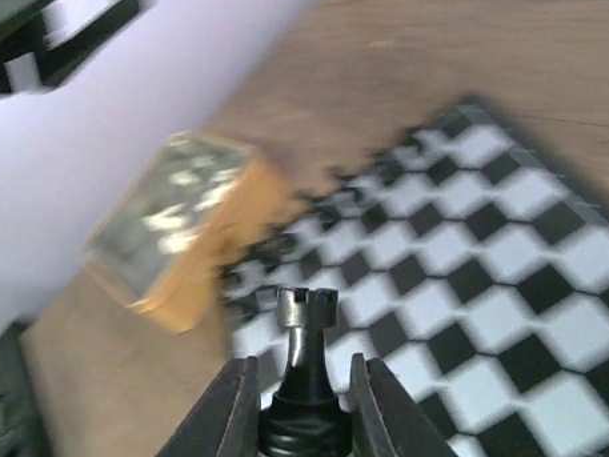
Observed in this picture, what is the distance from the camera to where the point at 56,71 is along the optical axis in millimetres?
253

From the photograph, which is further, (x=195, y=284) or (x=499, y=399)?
(x=195, y=284)

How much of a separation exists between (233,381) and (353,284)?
1.003 feet

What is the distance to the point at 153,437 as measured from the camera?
0.44 metres

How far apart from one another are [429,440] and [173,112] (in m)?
0.75

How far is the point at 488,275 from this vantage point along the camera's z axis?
0.33m

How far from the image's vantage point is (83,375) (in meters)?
0.55

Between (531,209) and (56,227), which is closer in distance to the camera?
(531,209)

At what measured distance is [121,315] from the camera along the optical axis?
570mm

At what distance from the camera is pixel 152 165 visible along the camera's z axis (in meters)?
0.61

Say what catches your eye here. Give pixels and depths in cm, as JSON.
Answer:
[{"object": "black rook", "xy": [301, 388], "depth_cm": 9.4}, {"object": "board", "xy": [499, 283], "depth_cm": 31.9}]

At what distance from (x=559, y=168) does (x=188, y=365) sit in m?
0.34

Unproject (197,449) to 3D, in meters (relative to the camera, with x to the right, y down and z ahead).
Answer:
(-0.013, 0.026, 0.063)

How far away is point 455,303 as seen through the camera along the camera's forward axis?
328mm

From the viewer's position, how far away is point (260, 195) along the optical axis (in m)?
0.50

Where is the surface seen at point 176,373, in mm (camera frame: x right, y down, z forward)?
(-114, 129, 467)

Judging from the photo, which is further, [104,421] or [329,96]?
[329,96]

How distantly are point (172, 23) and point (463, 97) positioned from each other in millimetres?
469
